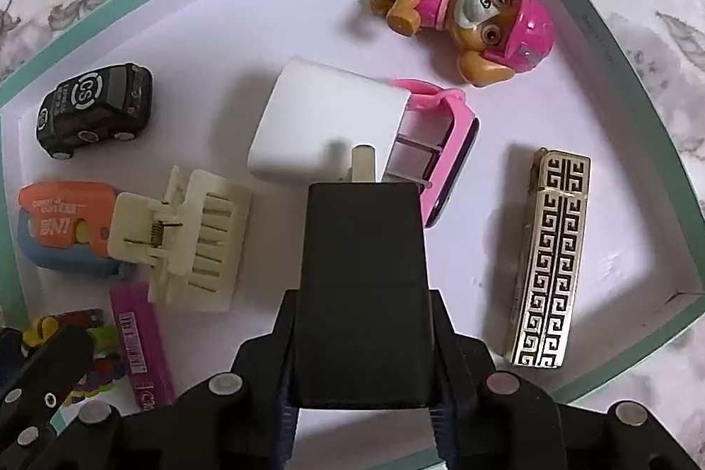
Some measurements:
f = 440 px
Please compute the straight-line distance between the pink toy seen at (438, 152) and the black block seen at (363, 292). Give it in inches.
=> About 2.9 in.
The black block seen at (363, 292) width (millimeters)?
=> About 28 mm.
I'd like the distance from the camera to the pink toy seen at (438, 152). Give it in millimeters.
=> About 148 mm.
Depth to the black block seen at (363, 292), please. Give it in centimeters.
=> About 9.0 cm.
